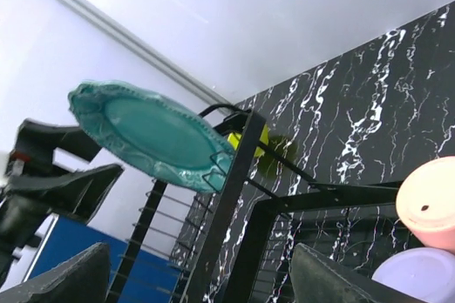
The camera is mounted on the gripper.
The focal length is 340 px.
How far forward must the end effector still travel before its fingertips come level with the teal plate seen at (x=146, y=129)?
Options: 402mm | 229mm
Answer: 229mm
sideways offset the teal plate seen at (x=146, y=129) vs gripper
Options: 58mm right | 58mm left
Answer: 58mm left
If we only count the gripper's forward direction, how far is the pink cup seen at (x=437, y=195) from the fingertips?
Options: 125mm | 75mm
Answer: 75mm
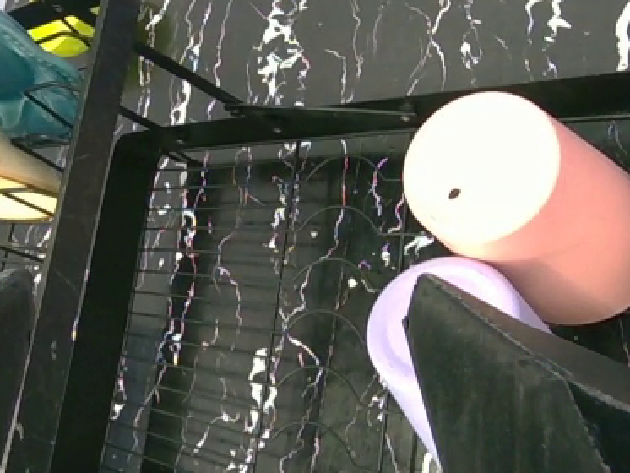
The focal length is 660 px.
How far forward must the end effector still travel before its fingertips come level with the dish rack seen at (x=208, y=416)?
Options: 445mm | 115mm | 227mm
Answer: 115mm
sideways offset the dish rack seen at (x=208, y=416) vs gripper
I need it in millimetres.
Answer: 7mm left
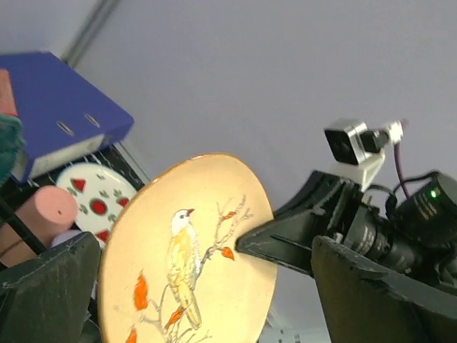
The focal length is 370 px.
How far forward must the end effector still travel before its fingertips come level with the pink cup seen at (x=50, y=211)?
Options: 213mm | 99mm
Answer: 213mm
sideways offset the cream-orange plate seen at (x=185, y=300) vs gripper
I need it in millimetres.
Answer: 18mm left
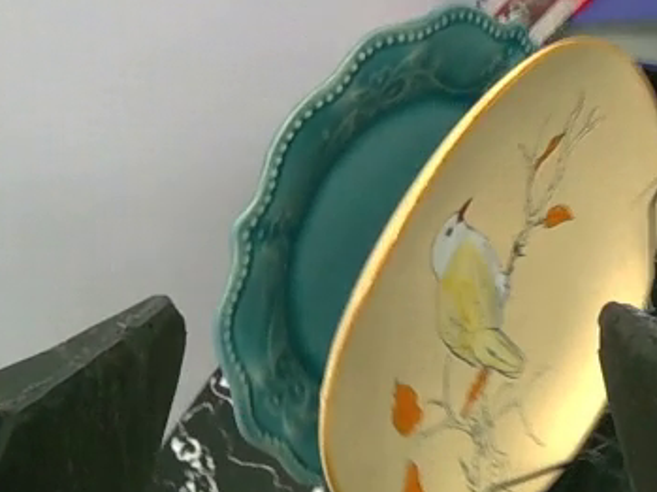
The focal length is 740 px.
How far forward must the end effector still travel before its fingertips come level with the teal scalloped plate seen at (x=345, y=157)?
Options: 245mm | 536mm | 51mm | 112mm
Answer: 112mm
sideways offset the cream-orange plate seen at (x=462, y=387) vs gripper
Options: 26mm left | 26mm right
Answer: 26mm right
